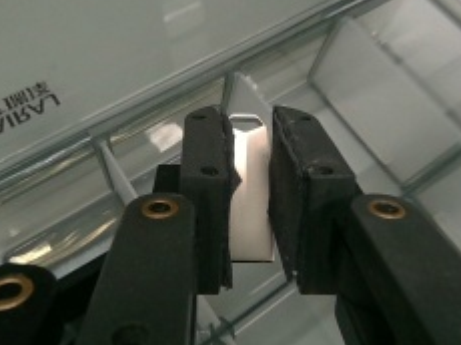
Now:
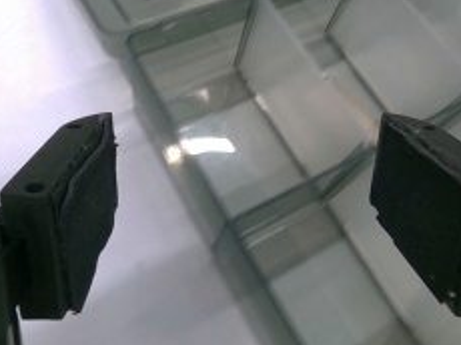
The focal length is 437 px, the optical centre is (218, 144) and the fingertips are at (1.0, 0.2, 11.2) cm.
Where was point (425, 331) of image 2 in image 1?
out of view
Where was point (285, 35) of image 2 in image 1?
[119, 175]
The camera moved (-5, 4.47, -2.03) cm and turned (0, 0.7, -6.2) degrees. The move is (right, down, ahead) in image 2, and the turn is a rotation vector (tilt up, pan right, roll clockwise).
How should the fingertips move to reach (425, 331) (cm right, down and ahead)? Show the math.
Same point in image 1: out of view, so can't triangulate
Estimated depth ≈ 14.4 cm
Right of the camera = (x - centre x) * depth / focal length = (425 - 218) * 14.4 / 437 = 6.8 cm
Down from the camera = (y - centre y) * depth / focal length = (331 - 144) * 14.4 / 437 = 6.2 cm
Offset = (right, down, depth) - fingertips = (6.8, 6.2, 14.4) - (1.0, 0.2, 11.2) = (5.8, 6.0, 3.2) cm
Between the fingers? no
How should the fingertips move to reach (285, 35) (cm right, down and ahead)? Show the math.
Same point in image 1: (119, 175)
Lens distortion: small
Without the rotation = (119, 175) rotated by (0, -0.7, 6.2) degrees = (111, 164)
Disparity in x = 111 - 285 = -174 px
Pixels from centre = 111 - 218 = -107 px
Depth = (focal length * move right - pixels from centre * move ahead) / disparity = (437 * (-5) - (-107) * (-2.03)) / (-174) = (-2185 - 217.21) / (-174) = -2402.21 / (-174) = 13.8 cm
Right of the camera = (x - centre x) * depth / focal length = (285 - 218) * 13.8 / 437 = 2.1 cm
Down from the camera = (y - centre y) * depth / focal length = (35 - 144) * 13.8 / 437 = -3.4 cm
Offset = (right, down, depth) - fingertips = (2.1, -3.4, 13.8) - (1.0, 0.2, 11.2) = (1.1, -3.6, 2.6) cm
Between the fingers? no
